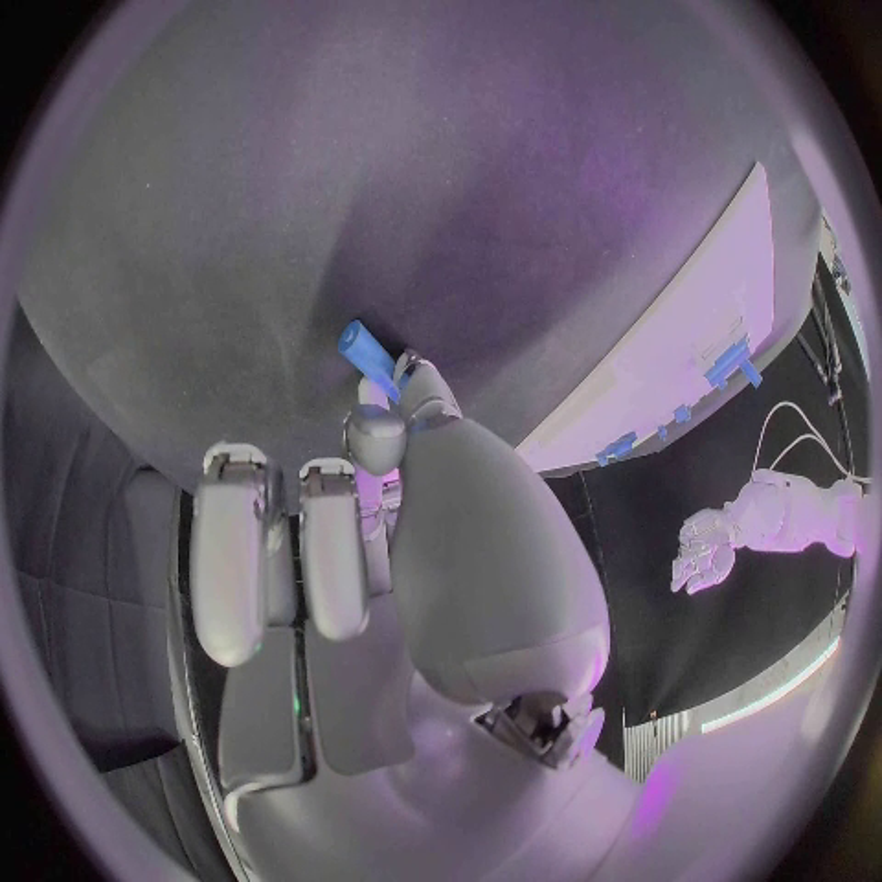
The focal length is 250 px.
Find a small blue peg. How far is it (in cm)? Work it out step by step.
Pixel: (364, 348)
Edges: (343, 330), (392, 380)
Apparent size = √((392 − 343)² + (380 − 330)²) = 70 px
Actual size ≈ 3.0 cm
Depth = focal length × actual size ÷ apparent size = 250 × 3.0 ÷ 70 = 10.7 cm
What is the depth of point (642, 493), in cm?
78.0
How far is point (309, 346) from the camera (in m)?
0.109
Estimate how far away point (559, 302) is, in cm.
11.7
